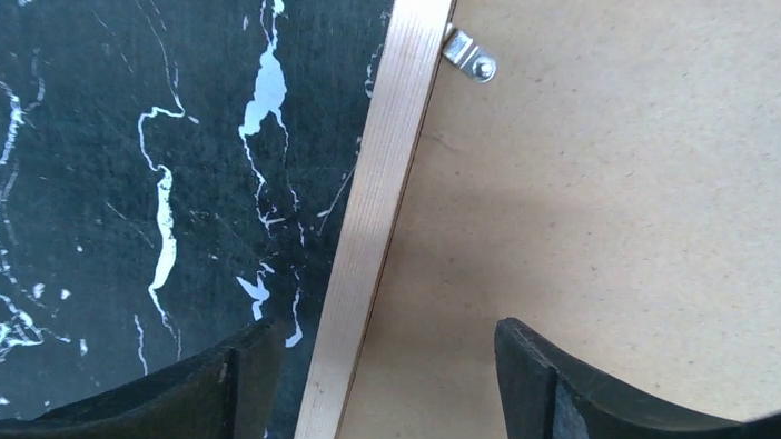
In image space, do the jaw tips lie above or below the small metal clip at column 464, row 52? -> below
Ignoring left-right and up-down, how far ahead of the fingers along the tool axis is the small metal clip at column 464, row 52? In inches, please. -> 2.1
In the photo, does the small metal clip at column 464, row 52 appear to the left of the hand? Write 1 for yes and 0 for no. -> 0
